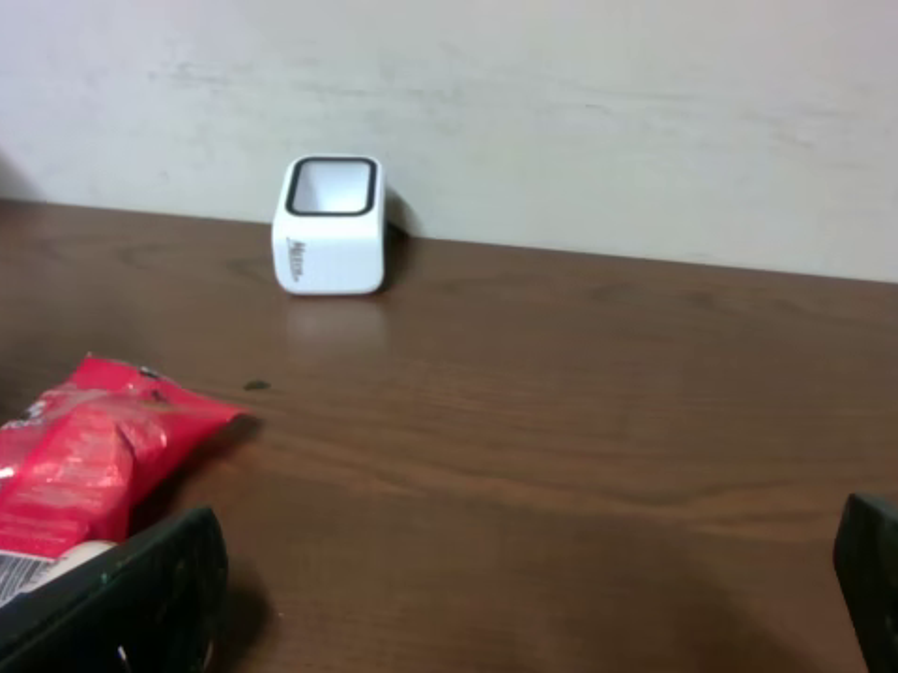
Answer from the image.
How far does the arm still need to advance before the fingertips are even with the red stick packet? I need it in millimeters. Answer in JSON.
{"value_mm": 141}
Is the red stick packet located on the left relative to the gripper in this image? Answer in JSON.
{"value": true}
